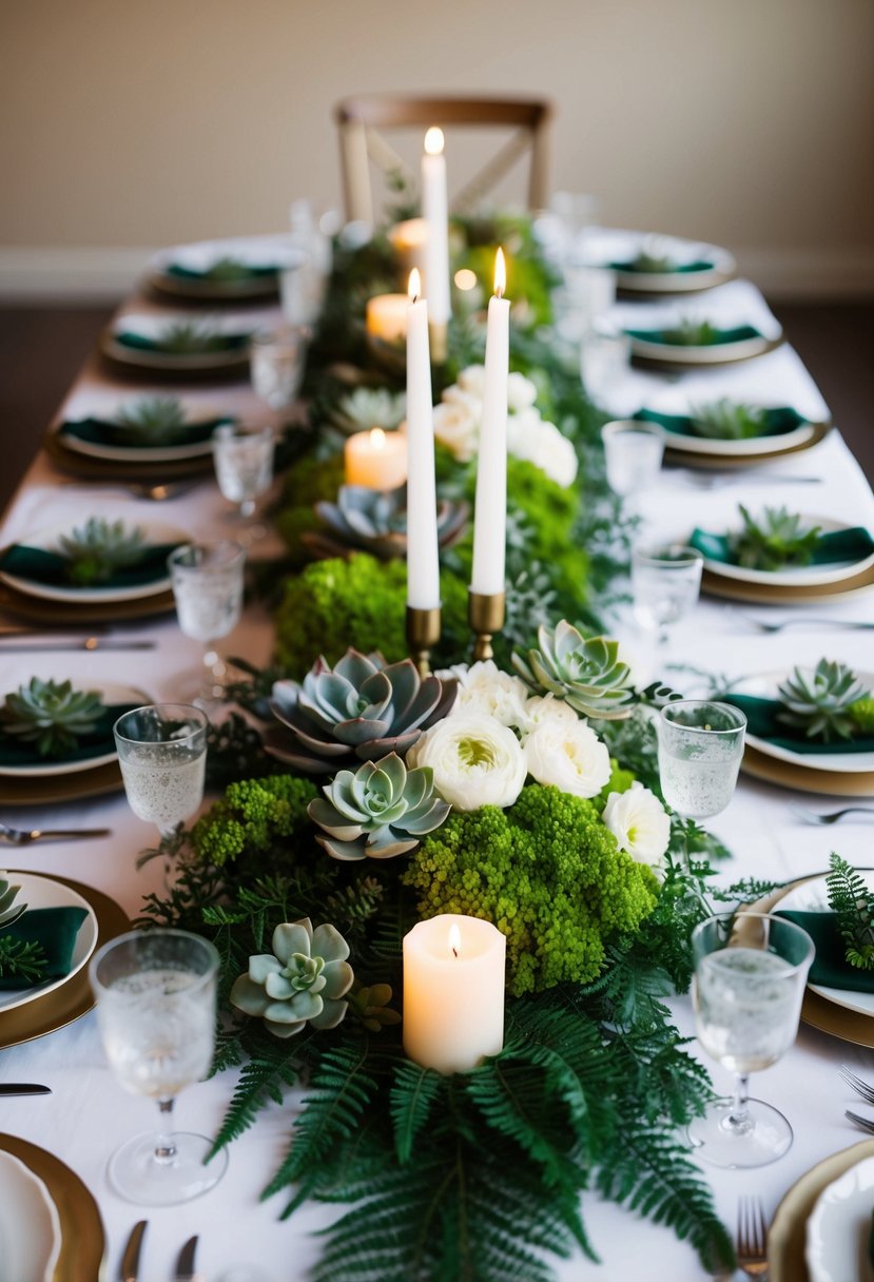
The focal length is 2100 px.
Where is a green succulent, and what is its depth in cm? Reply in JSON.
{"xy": [354, 712], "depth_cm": 167.2}
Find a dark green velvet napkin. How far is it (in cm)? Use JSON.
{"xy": [687, 426], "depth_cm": 273.8}
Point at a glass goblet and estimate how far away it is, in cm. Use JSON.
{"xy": [158, 1052], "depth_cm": 139.1}
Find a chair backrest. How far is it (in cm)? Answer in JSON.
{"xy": [442, 114], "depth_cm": 416.4}
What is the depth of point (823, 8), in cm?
583.4
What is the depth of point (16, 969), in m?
1.60
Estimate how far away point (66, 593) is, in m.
2.27
